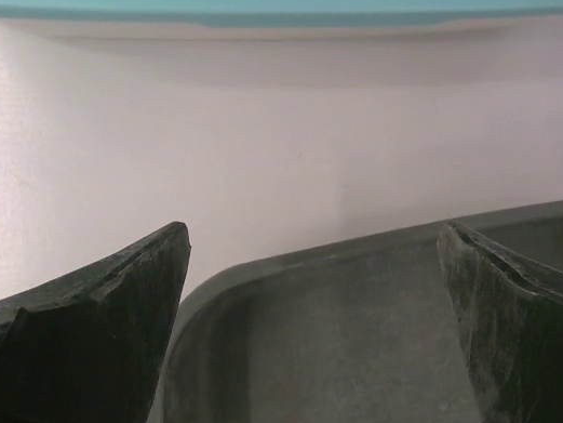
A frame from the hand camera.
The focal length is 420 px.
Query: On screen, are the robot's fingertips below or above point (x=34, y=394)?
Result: The robot's fingertips appear above point (x=34, y=394) in the picture.
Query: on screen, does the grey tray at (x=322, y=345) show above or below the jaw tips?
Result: The grey tray at (x=322, y=345) appears below the jaw tips in the photo.
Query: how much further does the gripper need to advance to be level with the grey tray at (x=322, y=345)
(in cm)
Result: The gripper's remaining advance to be level with the grey tray at (x=322, y=345) is 0.9cm.
